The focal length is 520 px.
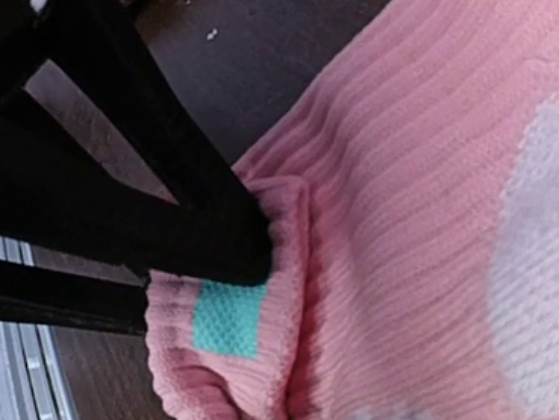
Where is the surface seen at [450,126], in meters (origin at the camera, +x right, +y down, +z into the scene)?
(0.026, -0.012, 0.074)

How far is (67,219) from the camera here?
0.231ft

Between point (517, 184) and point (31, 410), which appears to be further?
point (31, 410)

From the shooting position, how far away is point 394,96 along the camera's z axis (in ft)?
0.273

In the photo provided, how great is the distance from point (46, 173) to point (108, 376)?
0.398 ft

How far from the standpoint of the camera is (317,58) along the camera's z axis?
107 millimetres

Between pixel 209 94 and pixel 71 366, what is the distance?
0.132m

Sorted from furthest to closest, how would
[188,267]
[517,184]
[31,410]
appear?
[31,410] > [188,267] > [517,184]

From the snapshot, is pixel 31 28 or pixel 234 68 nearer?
pixel 31 28

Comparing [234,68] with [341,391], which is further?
[234,68]

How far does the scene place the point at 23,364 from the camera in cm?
25.5

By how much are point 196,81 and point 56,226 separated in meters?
0.084

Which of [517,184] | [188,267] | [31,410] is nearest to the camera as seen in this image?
[517,184]

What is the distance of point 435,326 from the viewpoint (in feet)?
0.231

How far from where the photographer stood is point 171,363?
0.330 feet

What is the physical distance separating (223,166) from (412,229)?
0.040 meters

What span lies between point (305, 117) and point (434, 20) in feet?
0.109

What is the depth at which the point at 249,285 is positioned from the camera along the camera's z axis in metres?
0.095

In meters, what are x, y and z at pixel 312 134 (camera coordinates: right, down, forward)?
(0.007, -0.015, 0.099)

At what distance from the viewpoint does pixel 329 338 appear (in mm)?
87

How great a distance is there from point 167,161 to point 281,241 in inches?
1.03

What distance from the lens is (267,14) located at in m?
0.121

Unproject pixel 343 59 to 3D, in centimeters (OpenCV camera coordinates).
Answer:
(1.2, -2.8, 9.4)
